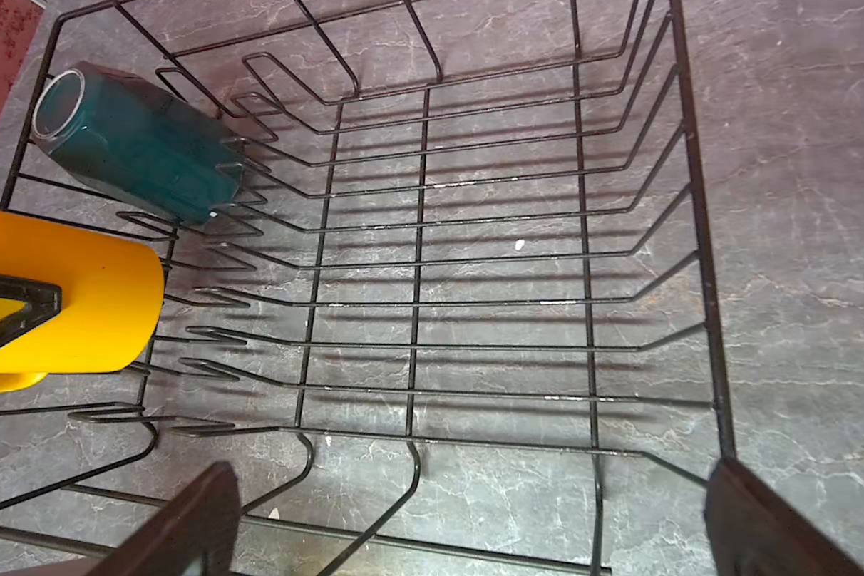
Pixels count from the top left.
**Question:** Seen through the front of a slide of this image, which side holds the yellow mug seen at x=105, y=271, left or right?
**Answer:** Left.

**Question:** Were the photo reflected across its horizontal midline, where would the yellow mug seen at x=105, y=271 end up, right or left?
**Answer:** Left.

